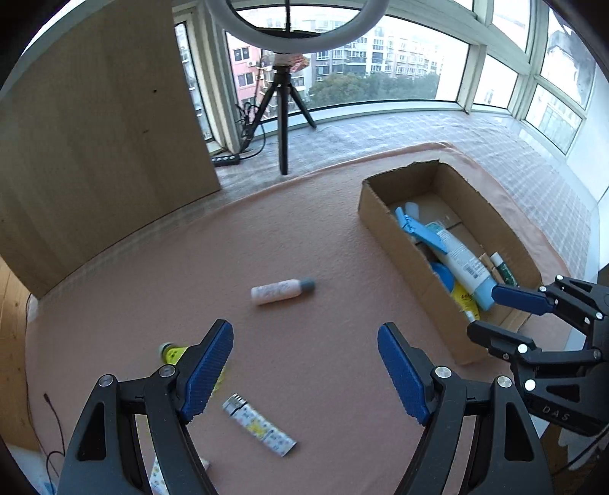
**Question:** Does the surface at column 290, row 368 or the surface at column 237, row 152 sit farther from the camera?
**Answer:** The surface at column 237, row 152

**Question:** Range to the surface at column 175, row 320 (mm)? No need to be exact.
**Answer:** 252 mm

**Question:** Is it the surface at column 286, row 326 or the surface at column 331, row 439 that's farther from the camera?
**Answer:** The surface at column 286, row 326

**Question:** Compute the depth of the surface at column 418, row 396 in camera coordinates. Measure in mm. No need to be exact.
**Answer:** 64 mm

